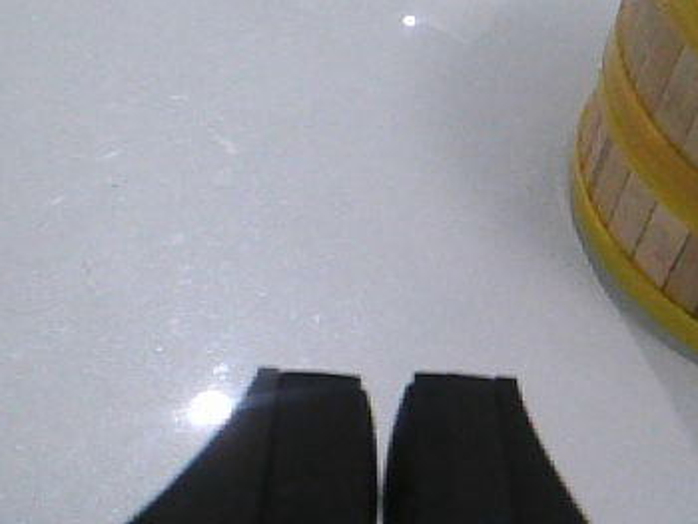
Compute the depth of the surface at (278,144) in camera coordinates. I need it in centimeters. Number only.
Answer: 44.2
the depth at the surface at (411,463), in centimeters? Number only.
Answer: 9.7
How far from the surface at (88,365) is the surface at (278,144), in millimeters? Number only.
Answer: 138
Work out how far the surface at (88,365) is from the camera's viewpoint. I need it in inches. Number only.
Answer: 14.1
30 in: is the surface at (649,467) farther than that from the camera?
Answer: No.
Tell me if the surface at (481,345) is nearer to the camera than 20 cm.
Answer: No.
